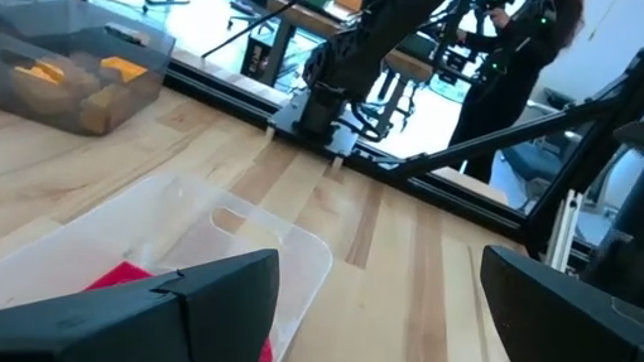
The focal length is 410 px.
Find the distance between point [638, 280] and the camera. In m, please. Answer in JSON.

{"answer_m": 0.185}

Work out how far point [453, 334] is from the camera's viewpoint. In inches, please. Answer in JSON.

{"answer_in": 15.0}

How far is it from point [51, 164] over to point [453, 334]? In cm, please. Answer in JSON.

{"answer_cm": 41.1}

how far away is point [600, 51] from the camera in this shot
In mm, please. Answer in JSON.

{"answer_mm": 3351}

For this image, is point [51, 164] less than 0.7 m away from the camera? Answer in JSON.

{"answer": true}

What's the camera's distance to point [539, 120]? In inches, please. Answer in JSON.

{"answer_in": 21.1}

